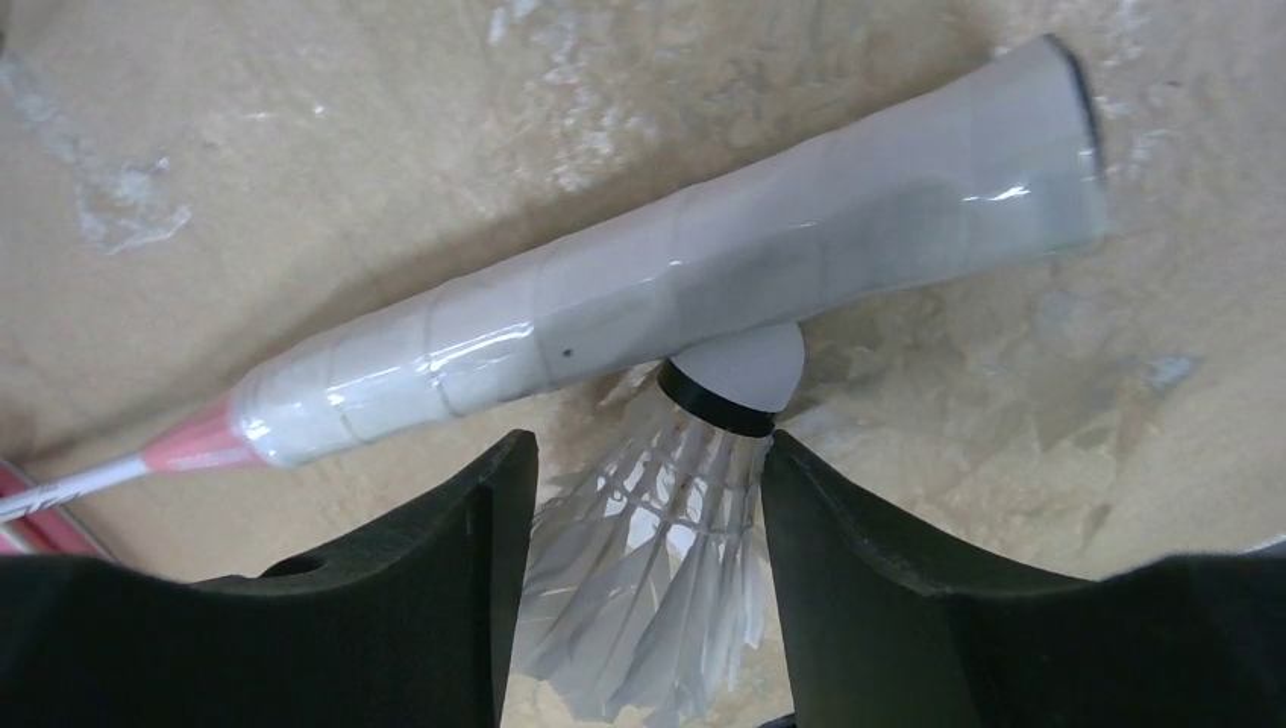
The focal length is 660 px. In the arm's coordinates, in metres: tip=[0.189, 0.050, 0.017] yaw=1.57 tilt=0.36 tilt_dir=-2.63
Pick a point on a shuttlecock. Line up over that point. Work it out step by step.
Shuttlecock: at (640, 618)
Spot straight below the gripper: (648, 442)
Offset right in the picture ≈ 0.004 m
Offset up in the picture ≈ -0.021 m
Picture right, in the arm's axes = (cos(yaw), sin(yaw)) = (cos(1.57), sin(1.57)) = (0.001, 1.000)
Picture up, in the arm's axes = (-sin(yaw), cos(yaw)) = (-1.000, 0.001)
Move = offset right × picture right + offset up × picture up = 0.004 × (0.001, 1.000) + (-0.021) × (-1.000, 0.001) = (0.021, 0.004) m
New position = tip + move = (0.189, 0.050) + (0.021, 0.004) = (0.210, 0.054) m
Length of the move = √(0.021² + 0.004²) = 0.021 m
Lined up already (within 0.02 m)? 0.021 ≥ 0.02, so no
